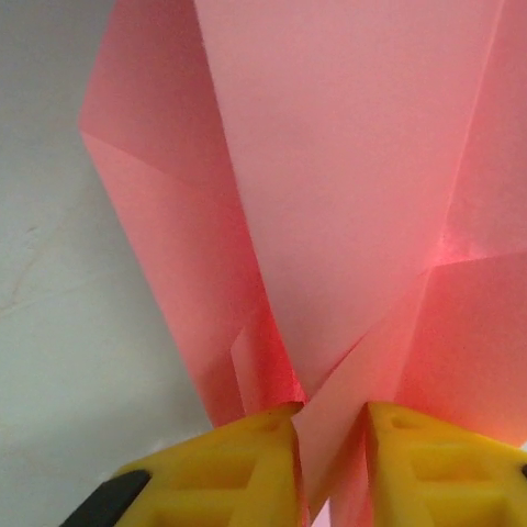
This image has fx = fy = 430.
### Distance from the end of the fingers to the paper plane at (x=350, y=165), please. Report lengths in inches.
2.2in

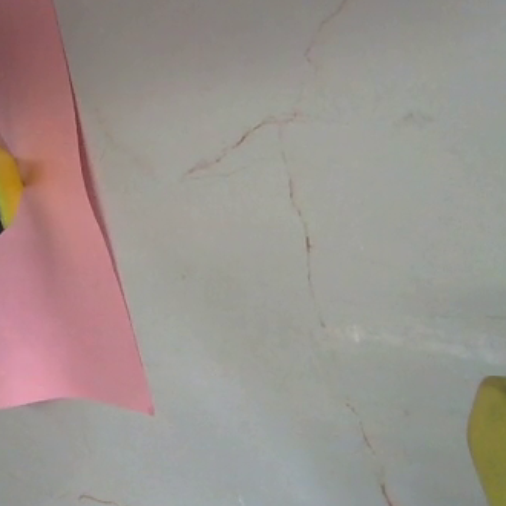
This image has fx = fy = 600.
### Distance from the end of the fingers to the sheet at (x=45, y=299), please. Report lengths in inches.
7.1in

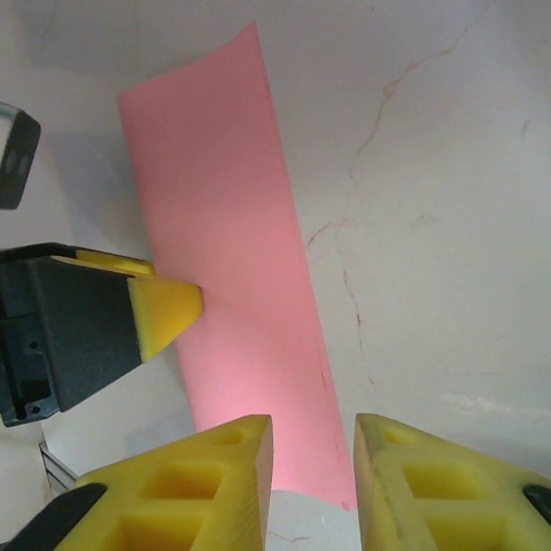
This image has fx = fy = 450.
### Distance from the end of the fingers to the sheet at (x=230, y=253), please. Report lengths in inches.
5.1in

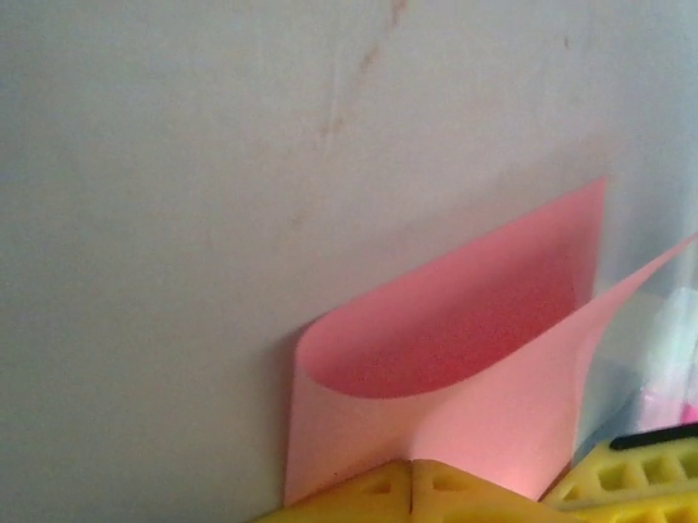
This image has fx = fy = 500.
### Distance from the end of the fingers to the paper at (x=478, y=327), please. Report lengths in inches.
1.3in

